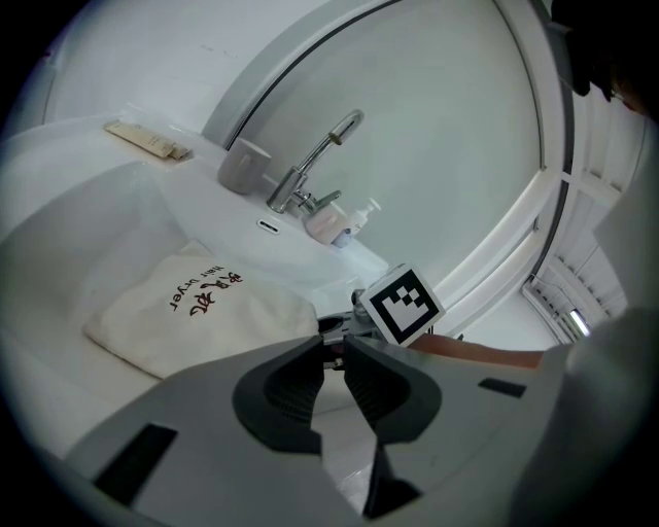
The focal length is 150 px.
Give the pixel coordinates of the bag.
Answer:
(196, 308)

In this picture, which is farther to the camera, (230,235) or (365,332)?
(230,235)

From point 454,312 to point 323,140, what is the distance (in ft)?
8.085

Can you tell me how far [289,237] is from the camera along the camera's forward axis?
1.150 feet

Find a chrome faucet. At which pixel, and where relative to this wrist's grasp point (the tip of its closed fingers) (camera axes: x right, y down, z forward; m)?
(308, 166), offset (-0.062, -0.258, 0.190)

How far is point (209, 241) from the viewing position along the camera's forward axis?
278 millimetres

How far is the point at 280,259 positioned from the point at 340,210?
0.627 feet

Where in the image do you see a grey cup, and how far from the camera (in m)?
[244,166], 0.232 m

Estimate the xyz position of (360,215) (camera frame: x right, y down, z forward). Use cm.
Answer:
(7.6, -12.8, 41.8)

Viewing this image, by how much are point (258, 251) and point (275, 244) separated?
42 mm

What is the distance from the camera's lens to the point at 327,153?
0.461m

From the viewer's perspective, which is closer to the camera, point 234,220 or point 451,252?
point 234,220

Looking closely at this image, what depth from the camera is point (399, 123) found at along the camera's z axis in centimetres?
42.5

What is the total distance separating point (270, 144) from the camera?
0.401 metres

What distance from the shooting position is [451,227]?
81.3cm

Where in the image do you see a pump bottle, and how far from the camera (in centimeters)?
[358, 218], 41.9 centimeters

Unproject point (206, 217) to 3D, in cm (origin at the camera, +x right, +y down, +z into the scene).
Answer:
(-25.6, -8.9, 25.5)

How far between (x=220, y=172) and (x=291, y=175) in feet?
0.476

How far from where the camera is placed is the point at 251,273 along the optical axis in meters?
0.345

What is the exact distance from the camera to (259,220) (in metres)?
0.307

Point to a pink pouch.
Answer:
(327, 222)

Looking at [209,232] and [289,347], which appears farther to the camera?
[209,232]
